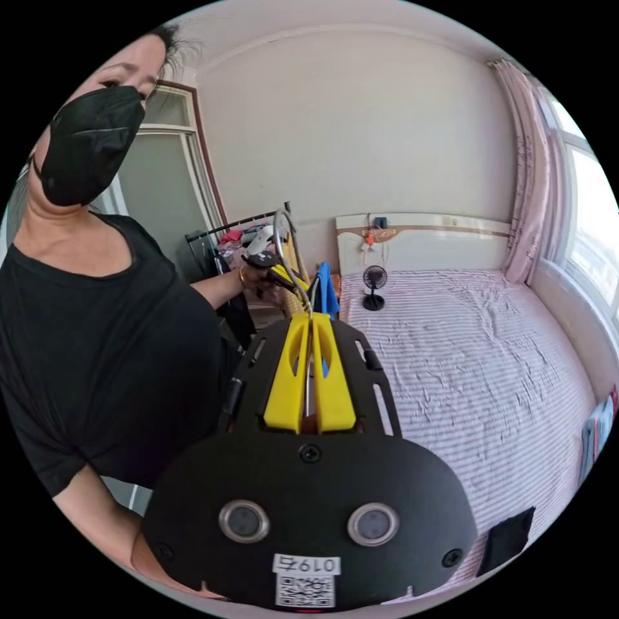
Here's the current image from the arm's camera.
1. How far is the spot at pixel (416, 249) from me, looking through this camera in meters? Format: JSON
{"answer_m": 2.03}
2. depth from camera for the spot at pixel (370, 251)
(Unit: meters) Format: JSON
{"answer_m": 2.18}
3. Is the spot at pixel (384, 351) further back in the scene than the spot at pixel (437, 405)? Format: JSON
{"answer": true}
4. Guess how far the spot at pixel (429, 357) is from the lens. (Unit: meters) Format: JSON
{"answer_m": 1.23}
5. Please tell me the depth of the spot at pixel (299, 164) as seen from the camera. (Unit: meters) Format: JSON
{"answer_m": 1.75}
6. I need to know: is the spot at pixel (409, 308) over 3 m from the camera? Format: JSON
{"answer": false}
